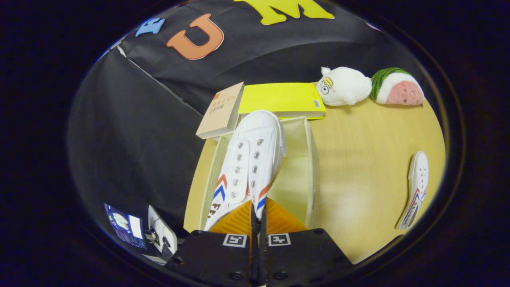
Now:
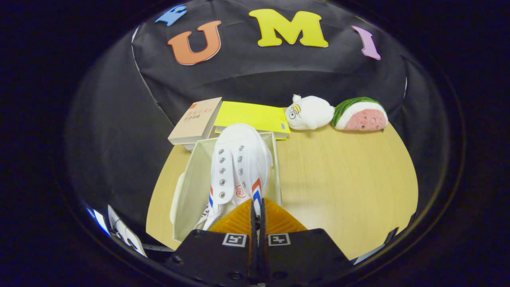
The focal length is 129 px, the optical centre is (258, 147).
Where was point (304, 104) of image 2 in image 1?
[335, 77]
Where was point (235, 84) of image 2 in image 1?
[256, 66]
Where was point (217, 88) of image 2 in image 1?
[238, 72]
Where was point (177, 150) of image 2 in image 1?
[209, 143]
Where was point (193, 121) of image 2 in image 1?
[217, 112]
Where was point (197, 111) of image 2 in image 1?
[221, 101]
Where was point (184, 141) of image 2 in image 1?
[211, 135]
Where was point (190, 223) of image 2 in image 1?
hidden
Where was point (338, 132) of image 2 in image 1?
[381, 107]
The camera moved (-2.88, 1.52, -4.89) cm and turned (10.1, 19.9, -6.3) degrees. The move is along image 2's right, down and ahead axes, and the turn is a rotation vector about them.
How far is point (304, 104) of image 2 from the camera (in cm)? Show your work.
Same point in image 1: (335, 77)
Lens distortion: too large to triangulate
Depth ≈ 41.6 cm
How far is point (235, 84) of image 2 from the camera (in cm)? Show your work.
Same point in image 1: (256, 66)
Lens distortion: too large to triangulate
Depth ≈ 57.6 cm
